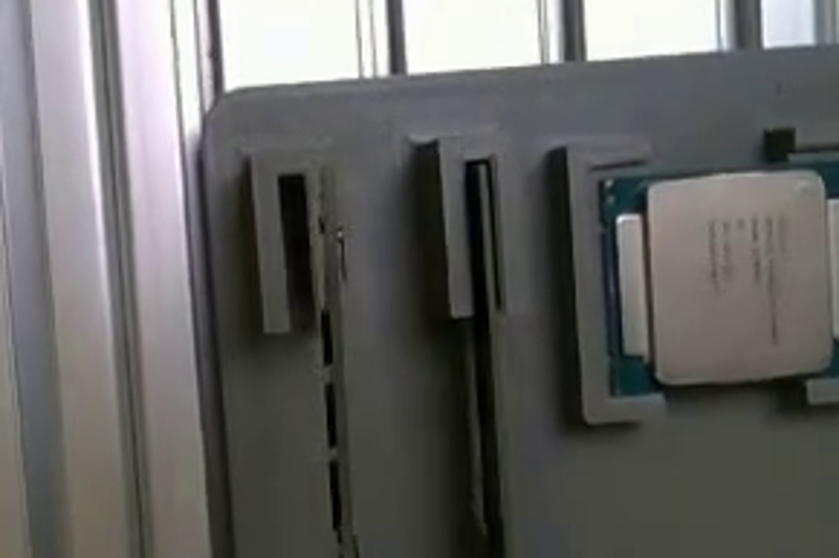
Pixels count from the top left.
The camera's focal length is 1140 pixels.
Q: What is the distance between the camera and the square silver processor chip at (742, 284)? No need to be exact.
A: Somewhere near 9 inches.
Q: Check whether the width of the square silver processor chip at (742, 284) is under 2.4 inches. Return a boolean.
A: true
